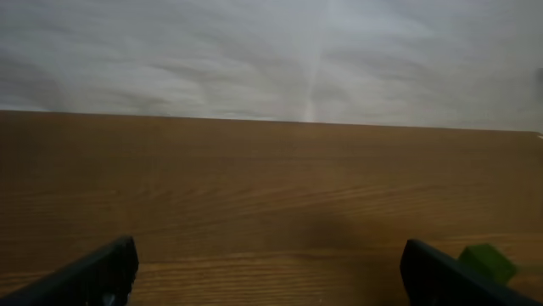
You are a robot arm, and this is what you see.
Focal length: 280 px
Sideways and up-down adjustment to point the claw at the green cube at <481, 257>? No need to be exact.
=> 16 centimetres to the right, 10 centimetres down
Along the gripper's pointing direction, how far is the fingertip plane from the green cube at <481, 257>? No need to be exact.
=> 10 centimetres
